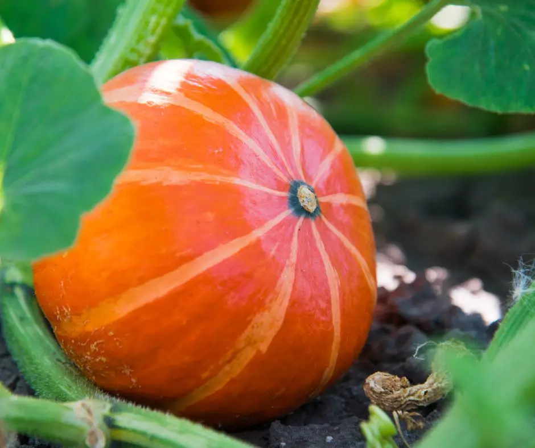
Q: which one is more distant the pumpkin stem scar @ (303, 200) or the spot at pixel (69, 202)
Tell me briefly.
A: The pumpkin stem scar @ (303, 200).
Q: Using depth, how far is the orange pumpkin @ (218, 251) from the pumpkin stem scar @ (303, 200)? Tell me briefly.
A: About 5.0 cm apart.
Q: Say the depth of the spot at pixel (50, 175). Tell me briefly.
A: About 46.5 cm from the camera.
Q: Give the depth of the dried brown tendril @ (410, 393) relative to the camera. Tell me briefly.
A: The camera is 55.9 cm from the dried brown tendril @ (410, 393).
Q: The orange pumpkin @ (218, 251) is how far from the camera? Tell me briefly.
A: About 53.5 cm from the camera.
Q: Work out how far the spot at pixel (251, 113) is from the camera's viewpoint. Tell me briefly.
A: The depth is 57.4 cm.
